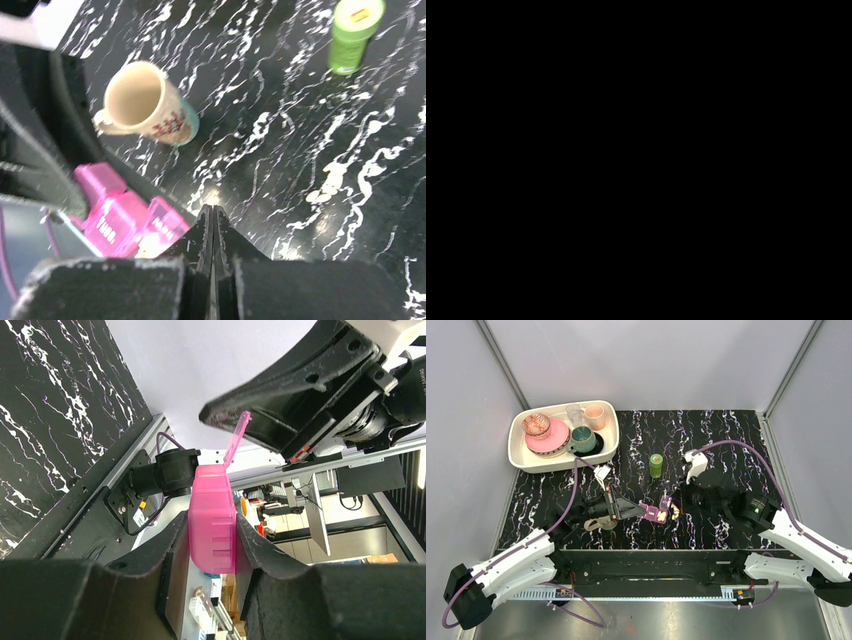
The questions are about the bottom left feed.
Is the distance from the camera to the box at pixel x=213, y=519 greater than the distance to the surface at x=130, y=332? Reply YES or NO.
NO

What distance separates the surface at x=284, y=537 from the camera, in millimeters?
~5510 millimetres

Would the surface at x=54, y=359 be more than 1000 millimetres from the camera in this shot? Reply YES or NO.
NO

